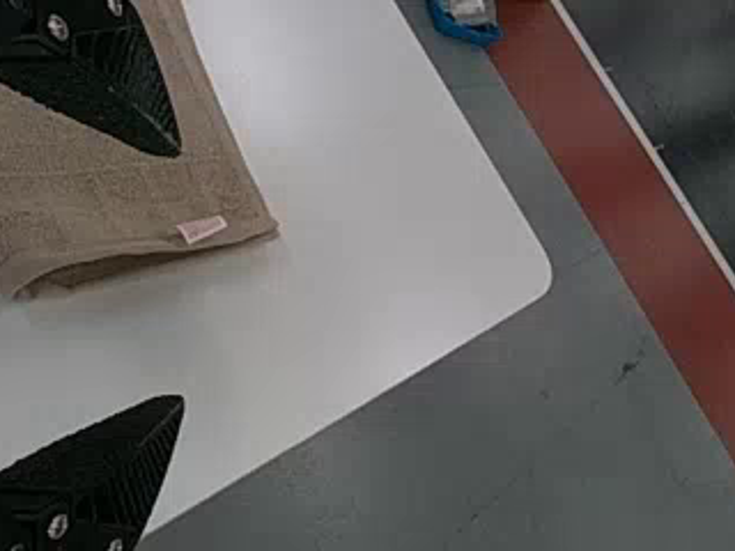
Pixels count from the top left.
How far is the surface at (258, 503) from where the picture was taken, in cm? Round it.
103 centimeters
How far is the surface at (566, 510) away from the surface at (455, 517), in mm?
389 millimeters
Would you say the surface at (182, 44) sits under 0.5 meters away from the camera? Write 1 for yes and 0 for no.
1
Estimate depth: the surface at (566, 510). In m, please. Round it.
1.40 meters
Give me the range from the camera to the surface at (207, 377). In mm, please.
299 millimeters
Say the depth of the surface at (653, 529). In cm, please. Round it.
153 centimeters
